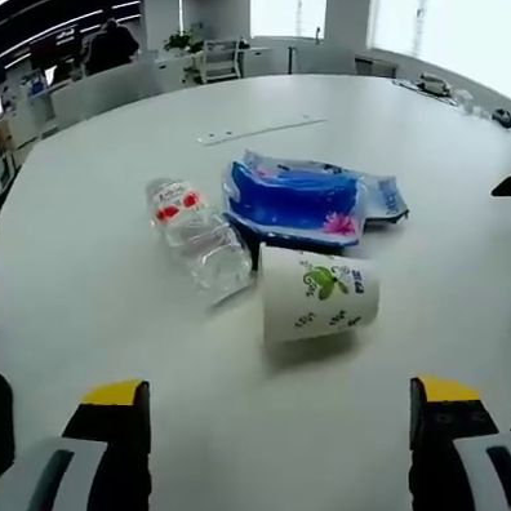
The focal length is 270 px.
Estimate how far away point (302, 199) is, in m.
0.260
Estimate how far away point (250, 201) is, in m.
0.263
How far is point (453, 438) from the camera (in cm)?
6.1
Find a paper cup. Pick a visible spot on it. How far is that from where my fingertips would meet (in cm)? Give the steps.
Where the fingertips would meet: pixel (275, 368), depth: about 12.4 cm
Paper cup: pixel (316, 294), depth: about 17.1 cm
Ahead = object depth - fingertip depth = 17.1 - 12.4 = 4.7 cm
Right of the fingertips: about 2.6 cm
Down from the fingertips: about -3.0 cm
Distance = sqrt(ahead^2 + right^2 + down^2) = sqrt(4.7^2 + 2.6^2 + (-3.0)^2) = 6.2 cm
